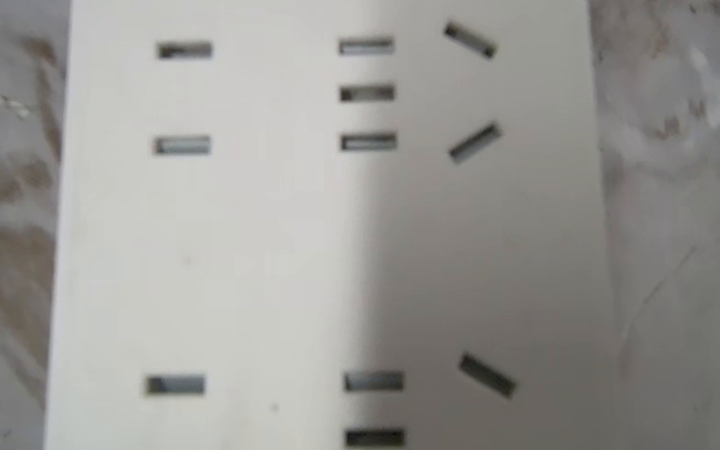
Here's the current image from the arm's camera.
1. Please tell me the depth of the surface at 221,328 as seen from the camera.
The depth is 7.5cm.
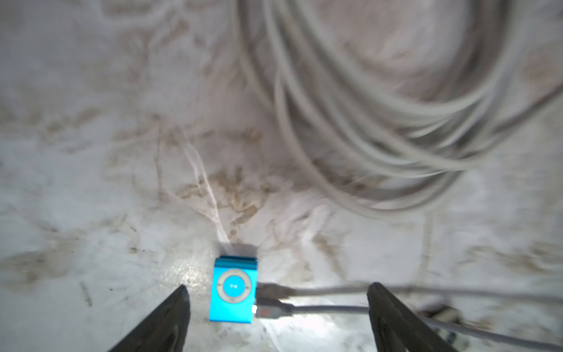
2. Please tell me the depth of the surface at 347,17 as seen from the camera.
The depth is 13.1cm.
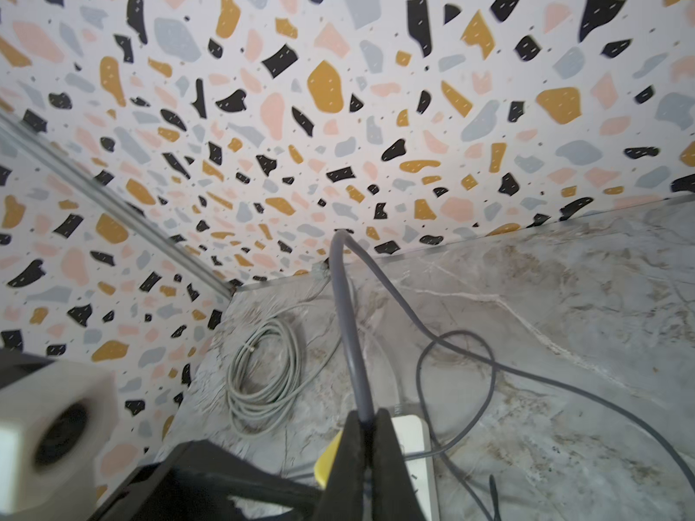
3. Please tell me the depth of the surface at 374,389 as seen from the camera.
The depth is 46.8cm.
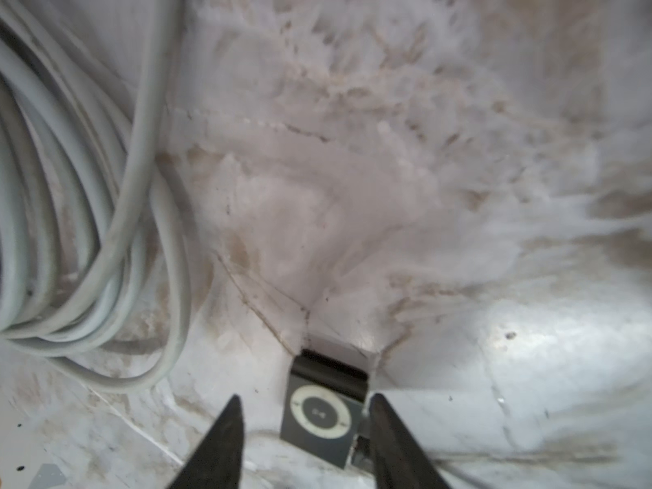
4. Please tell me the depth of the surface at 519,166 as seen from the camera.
The depth is 6.8cm.
